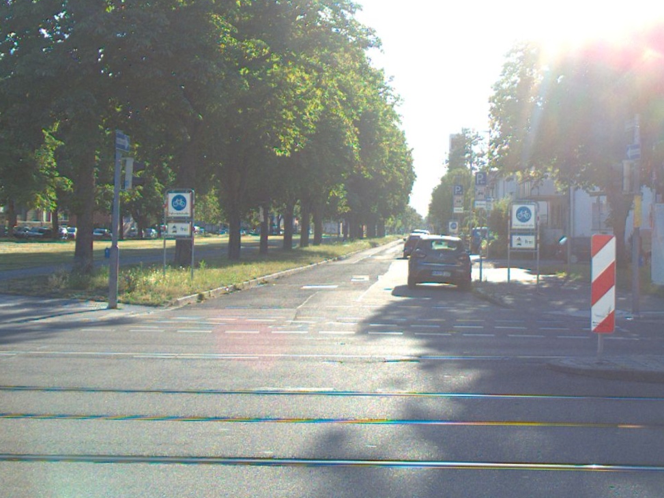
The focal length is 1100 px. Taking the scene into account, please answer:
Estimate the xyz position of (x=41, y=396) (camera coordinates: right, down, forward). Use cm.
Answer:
(-250, 120, 959)

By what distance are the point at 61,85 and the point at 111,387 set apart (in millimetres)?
15419

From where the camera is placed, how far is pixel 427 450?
23.7ft

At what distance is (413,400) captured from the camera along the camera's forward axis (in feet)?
31.9

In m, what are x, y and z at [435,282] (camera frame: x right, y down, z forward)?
(2.85, 0.88, 30.52)

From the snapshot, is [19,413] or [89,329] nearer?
[19,413]

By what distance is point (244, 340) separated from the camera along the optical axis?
15.4 meters

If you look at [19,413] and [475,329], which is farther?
[475,329]

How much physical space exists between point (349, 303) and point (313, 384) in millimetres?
13077

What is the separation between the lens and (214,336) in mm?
15865

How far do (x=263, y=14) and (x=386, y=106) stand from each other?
36.6 meters

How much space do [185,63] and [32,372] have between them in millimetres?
14850

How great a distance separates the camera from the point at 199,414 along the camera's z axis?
8845mm

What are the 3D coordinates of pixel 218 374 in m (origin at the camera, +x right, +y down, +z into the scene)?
(-1.17, 1.23, 11.37)

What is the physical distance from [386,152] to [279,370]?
5813 cm

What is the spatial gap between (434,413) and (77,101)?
55.6 ft

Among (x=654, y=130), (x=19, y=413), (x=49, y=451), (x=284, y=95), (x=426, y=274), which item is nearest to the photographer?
(x=49, y=451)

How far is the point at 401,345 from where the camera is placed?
48.5 feet

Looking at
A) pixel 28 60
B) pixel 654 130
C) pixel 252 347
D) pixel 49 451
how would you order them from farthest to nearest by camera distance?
pixel 654 130 > pixel 28 60 > pixel 252 347 > pixel 49 451

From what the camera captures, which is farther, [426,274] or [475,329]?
[426,274]

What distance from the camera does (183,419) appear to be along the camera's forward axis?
8.62m

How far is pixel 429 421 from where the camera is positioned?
8.53m

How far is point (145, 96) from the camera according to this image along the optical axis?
2541cm
